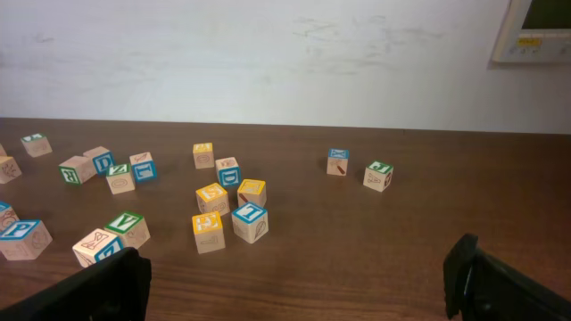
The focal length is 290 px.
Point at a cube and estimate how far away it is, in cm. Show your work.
Position in the image: (27, 237)
Endpoints: (26, 220), (26, 259)
Apparent size = 259 - 220 = 39 px
Actual size ≈ 4.2 cm
Distance from the camera = focal length · actual size / apparent size = 290 · 4.2 / 39 = 31.2 cm
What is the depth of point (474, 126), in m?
0.601
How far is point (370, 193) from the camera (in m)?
0.416
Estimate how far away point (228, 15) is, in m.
0.534
